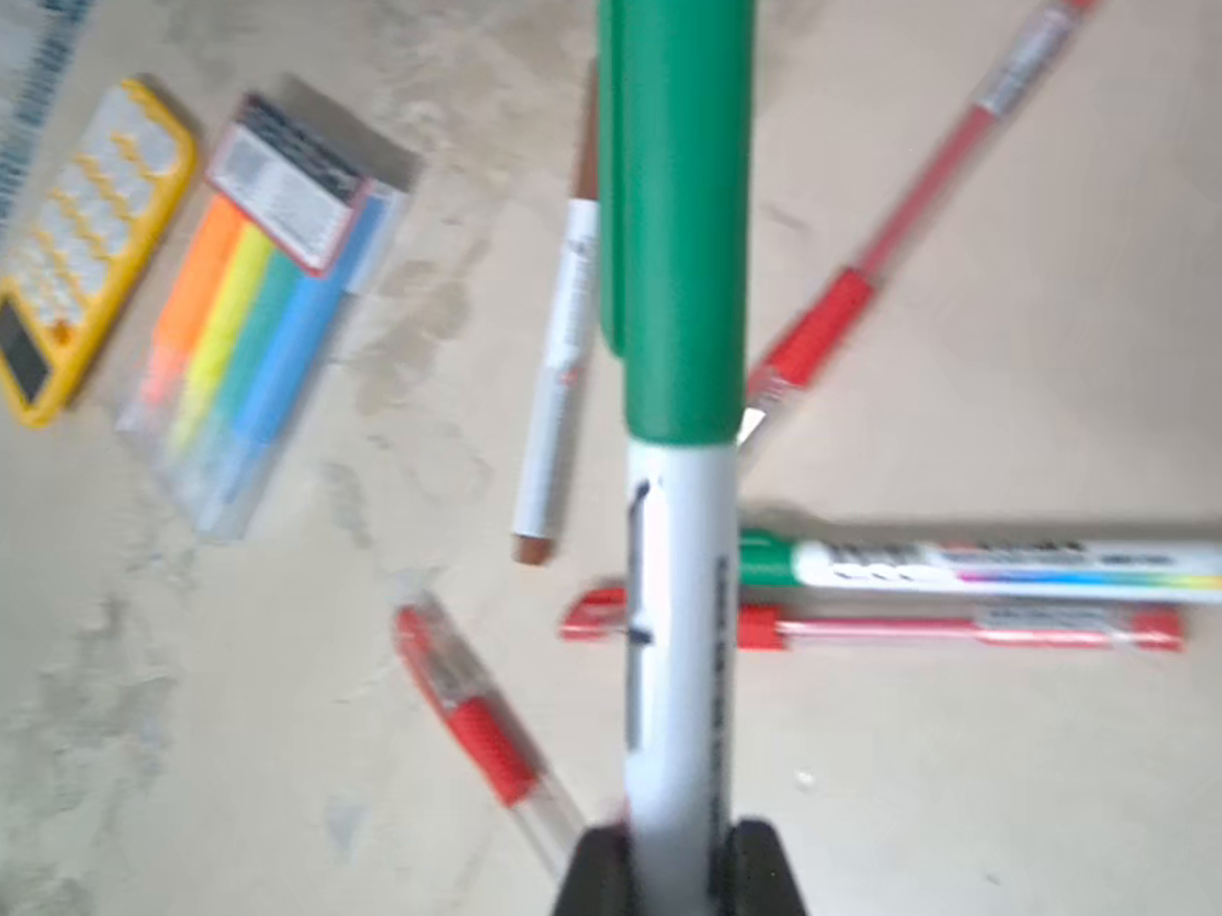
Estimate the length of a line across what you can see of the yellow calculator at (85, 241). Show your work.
Real size ≈ 14.1 cm
Edges: (4, 386), (163, 106)
Size in pixels = √((163 - 4)² + (386 - 106)²) = 322 px
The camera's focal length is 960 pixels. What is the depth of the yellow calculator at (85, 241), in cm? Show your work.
Distance from the camera = focal length · real size / size in pixels = 960 · 14.1 / 322 = 42.0 cm
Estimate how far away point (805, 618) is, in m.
0.234
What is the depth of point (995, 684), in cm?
21.1
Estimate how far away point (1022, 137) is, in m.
0.231
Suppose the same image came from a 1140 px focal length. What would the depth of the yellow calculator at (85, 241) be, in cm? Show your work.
Distance from the camera = focal length · real size / size in pixels = 1140 · 14.1 / 322 = 49.9 cm
